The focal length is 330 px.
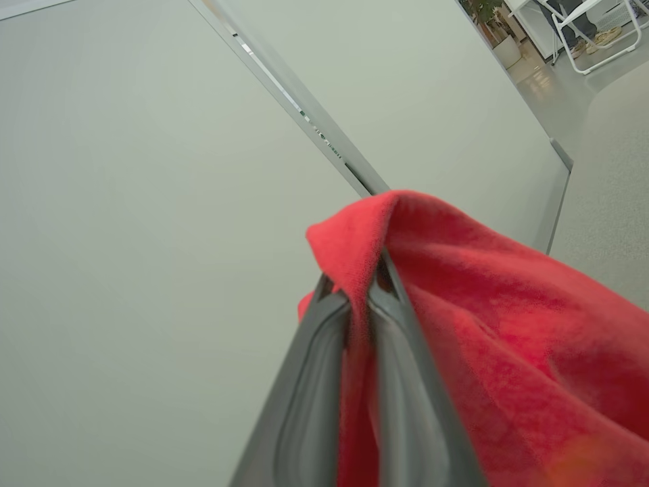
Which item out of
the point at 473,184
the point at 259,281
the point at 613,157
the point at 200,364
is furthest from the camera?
the point at 473,184

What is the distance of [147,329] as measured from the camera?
1.425 feet

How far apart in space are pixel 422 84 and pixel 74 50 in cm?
74.0

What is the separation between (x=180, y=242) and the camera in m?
0.476

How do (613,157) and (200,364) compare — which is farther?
(613,157)

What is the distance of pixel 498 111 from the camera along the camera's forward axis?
3.273 ft

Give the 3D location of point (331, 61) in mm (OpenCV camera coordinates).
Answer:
(17, -396, 695)

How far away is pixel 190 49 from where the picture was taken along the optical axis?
54.4 centimetres

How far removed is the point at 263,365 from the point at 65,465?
0.245m

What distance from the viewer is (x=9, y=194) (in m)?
0.388

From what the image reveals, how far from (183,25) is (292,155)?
281 mm

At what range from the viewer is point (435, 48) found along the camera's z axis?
0.898 meters

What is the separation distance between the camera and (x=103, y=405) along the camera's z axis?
395 mm

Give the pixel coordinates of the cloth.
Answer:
[524, 351]

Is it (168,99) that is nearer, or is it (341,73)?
(168,99)

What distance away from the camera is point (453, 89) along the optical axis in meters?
0.900

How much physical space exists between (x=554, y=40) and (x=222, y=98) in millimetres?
3824

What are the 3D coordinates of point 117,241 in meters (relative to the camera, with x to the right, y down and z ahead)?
(-0.265, -0.003, 0.437)
